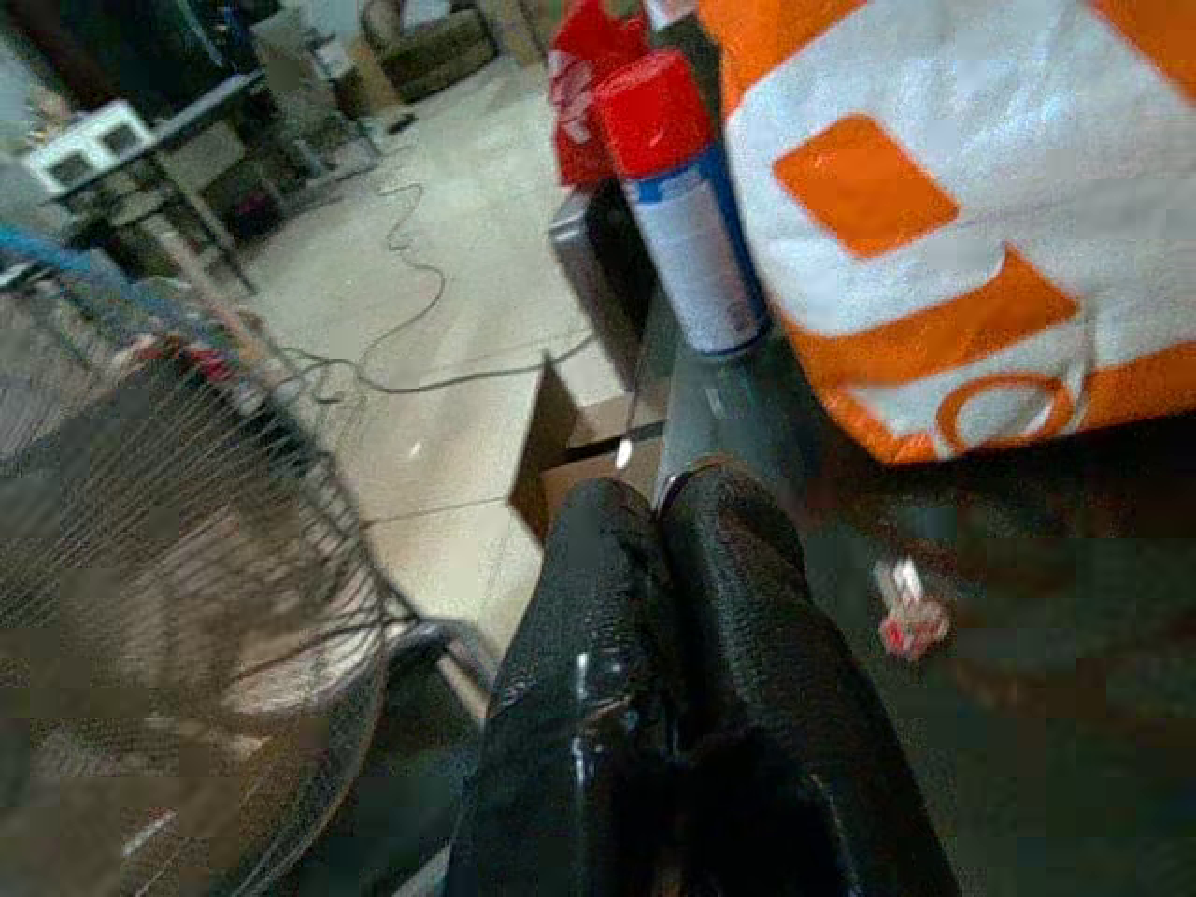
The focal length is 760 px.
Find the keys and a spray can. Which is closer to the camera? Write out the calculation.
Keys: pixel (907, 610), depth: about 32.1 cm
Spray can: pixel (690, 208), depth: about 44.6 cm
Depths: 32.1 < 44.6
Answer: keys
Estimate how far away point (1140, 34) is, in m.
0.225
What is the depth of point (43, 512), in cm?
36.0
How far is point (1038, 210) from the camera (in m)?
0.264
